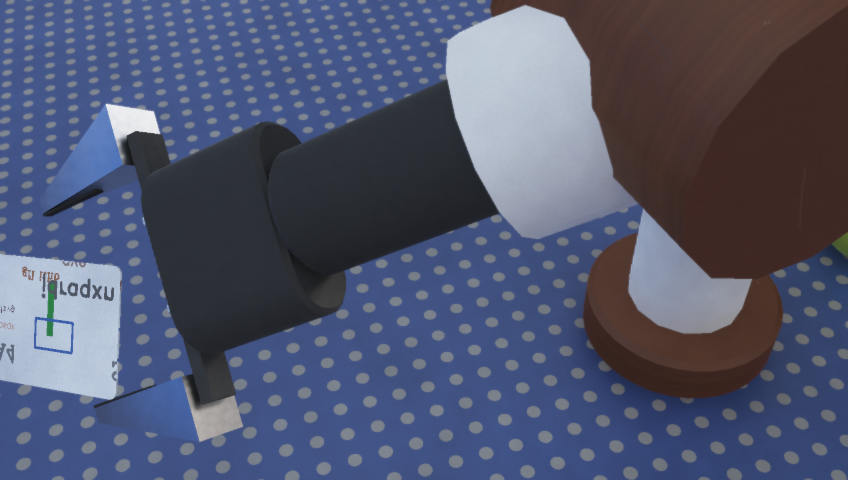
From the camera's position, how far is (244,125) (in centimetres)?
77.2

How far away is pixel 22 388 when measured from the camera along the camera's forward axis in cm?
58.1

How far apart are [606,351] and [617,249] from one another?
0.244ft

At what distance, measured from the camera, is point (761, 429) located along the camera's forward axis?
0.550 m

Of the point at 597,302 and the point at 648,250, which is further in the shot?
the point at 597,302

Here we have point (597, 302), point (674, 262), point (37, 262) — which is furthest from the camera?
point (597, 302)

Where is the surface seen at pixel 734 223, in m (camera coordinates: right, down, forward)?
(0.082, -0.004, 0.242)

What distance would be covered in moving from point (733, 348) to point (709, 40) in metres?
0.370

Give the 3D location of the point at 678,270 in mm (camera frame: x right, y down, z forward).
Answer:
(147, 18, 527)

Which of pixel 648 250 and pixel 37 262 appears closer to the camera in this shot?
pixel 37 262

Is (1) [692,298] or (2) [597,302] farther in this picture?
(2) [597,302]

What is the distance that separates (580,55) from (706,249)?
6.3 cm

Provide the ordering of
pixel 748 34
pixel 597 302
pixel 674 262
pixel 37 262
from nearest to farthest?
1. pixel 748 34
2. pixel 37 262
3. pixel 674 262
4. pixel 597 302

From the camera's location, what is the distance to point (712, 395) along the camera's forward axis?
0.561 metres

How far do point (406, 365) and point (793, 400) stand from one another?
0.794ft

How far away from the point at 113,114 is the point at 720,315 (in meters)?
0.371

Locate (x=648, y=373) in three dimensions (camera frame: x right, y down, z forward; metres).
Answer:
(0.137, 0.082, 0.557)

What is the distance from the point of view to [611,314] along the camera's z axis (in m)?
0.570

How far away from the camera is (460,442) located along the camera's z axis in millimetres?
547

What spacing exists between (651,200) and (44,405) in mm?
458

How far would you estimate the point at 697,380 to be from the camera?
0.549 metres

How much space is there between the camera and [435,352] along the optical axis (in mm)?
596

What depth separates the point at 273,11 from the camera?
0.904m
